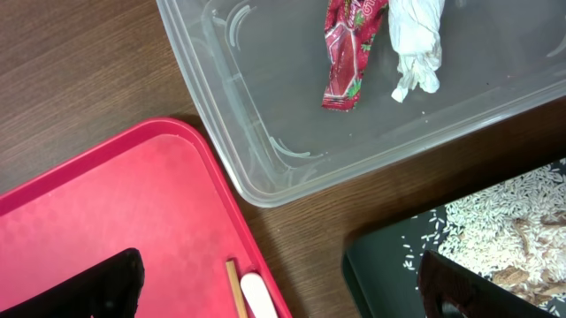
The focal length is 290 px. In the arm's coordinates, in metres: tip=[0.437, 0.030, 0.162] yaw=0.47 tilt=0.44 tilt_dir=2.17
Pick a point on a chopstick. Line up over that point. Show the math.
Chopstick: pixel (231, 268)
Where the gripper would land: (291, 197)
Error right in the picture ≈ -0.055 m
Error up in the picture ≈ -0.065 m
Picture right, in the arm's axes = (cos(yaw), sin(yaw)) = (cos(0.47), sin(0.47)) = (0.892, 0.453)
Picture up, in the arm's axes = (-sin(yaw), cos(yaw)) = (-0.453, 0.892)
Move = error right × picture right + error up × picture up = -0.055 × (0.892, 0.453) + (-0.065) × (-0.453, 0.892) = (-0.020, -0.083) m
New position = tip + move = (0.437, 0.030) + (-0.020, -0.083) = (0.417, -0.053) m
Distance to move = √((-0.020)² + (-0.083)²) = 0.085 m
Lined up before the move (within 0.02 m)? 0.085 ≥ 0.02, so no
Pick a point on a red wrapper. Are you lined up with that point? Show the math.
Red wrapper: pixel (355, 16)
Where the gripper would land: (291, 197)
Error right in the picture ≈ 0.052 m
Error up in the picture ≈ 0.153 m
Picture right, in the arm's axes = (cos(yaw), sin(yaw)) = (cos(0.47), sin(0.47)) = (0.892, 0.453)
Picture up, in the arm's axes = (-sin(yaw), cos(yaw)) = (-0.453, 0.892)
Move = error right × picture right + error up × picture up = 0.052 × (0.892, 0.453) + 0.153 × (-0.453, 0.892) = (-0.023, 0.160) m
New position = tip + move = (0.437, 0.030) + (-0.023, 0.160) = (0.414, 0.190) m
Distance to move = √((-0.023)² + 0.160²) = 0.162 m
Lined up (within 0.02 m)? 0.162 ≥ 0.02, so no
